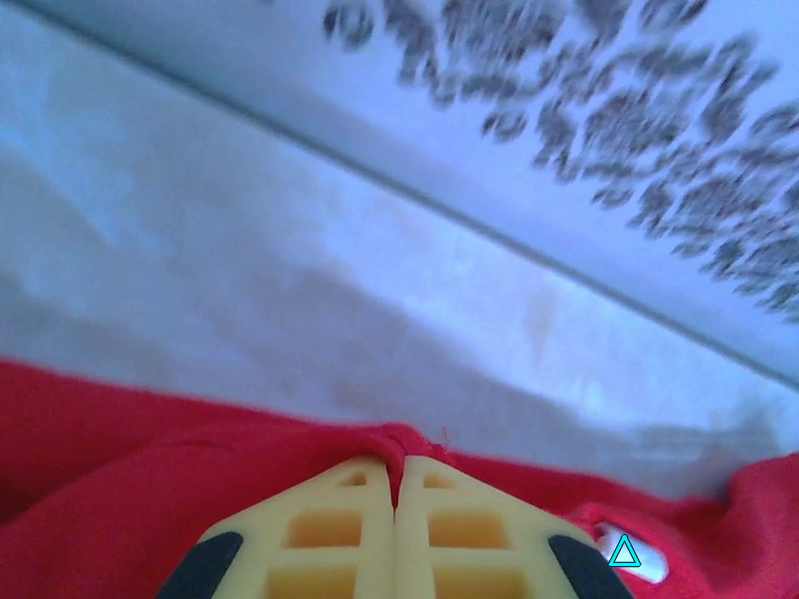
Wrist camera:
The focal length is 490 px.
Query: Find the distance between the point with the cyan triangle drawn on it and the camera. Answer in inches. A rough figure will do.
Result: Somewhere near 6 inches.
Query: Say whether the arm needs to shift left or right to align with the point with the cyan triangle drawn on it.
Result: It's right for the point with the cyan triangle drawn on it.
